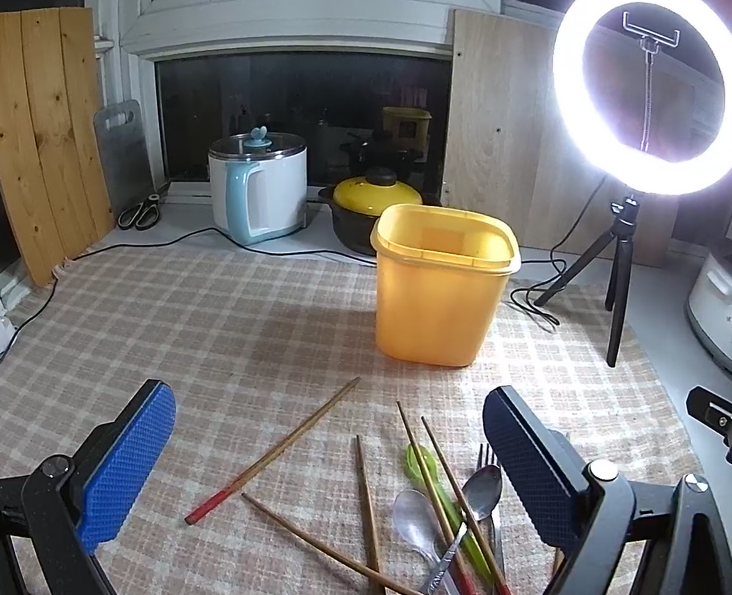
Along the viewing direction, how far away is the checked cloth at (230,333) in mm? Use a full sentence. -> The camera depth at the checked cloth at (230,333) is 430 mm.
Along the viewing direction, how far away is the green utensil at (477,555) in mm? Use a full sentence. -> The camera depth at the green utensil at (477,555) is 240 mm.
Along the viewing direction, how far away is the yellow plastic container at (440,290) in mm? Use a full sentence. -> The camera depth at the yellow plastic container at (440,290) is 351 mm.
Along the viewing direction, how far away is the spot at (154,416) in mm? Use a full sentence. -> The camera depth at the spot at (154,416) is 90 mm.
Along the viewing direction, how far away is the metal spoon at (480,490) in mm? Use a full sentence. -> The camera depth at the metal spoon at (480,490) is 284 mm.
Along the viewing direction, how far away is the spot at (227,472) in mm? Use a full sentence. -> The camera depth at the spot at (227,472) is 287 mm.
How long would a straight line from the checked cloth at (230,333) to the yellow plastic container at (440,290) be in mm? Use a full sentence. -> Between the checked cloth at (230,333) and the yellow plastic container at (440,290), the distance is 243 mm.
